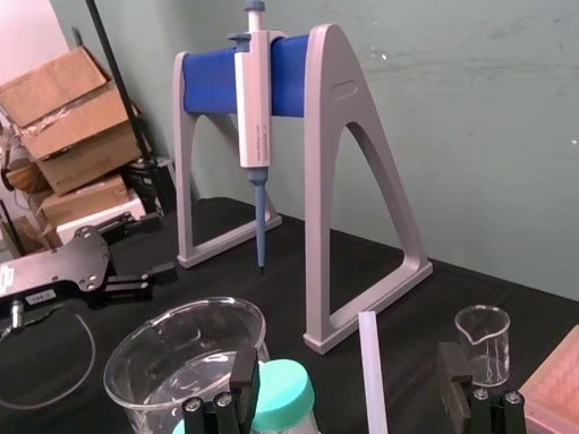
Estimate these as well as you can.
Operator: Is the spot at pixel (144, 9) nearer the camera than the stirring rod seen at (374, 379) is? (Y/N)
Robot: N
Operator: Measure the straight-line distance from the stirring rod seen at (374, 379) to the spot at pixel (289, 231). I need it in inches.
Robot: Approx. 19.7 inches
Operator: please estimate depth for the spot at pixel (486, 333)
I need it in inches.
Robot: Approx. 13.4 inches
Operator: Work out how far the spot at pixel (289, 231) is from the camera's viewpoint. I need it in inches.
Robot: Approx. 26.1 inches
Operator: How far from the camera would you say the spot at pixel (434, 33) is, in inches?
Robot: Approx. 26.5 inches
Operator: Next: the spot at pixel (376, 349) or the spot at pixel (141, 92), which is closer to the camera?
Robot: The spot at pixel (376, 349)
